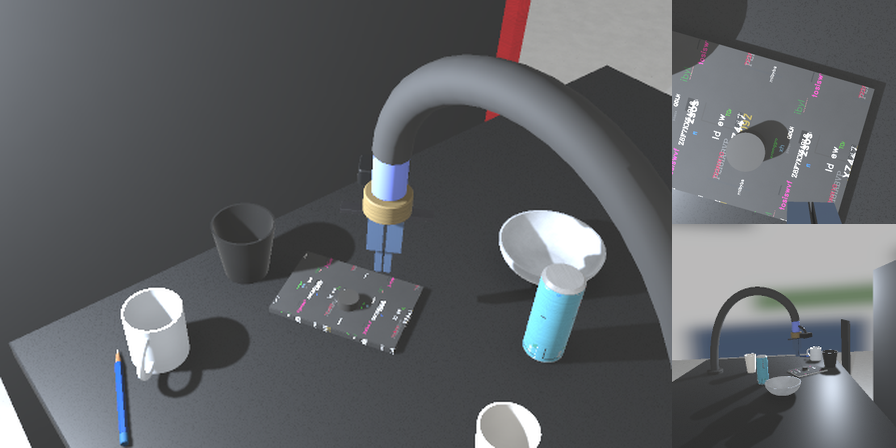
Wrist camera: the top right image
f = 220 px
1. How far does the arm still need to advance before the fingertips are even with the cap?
Something like 6.8 cm.
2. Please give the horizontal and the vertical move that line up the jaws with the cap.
4.2 cm to the left and 0.9 cm up, then it's aligned.
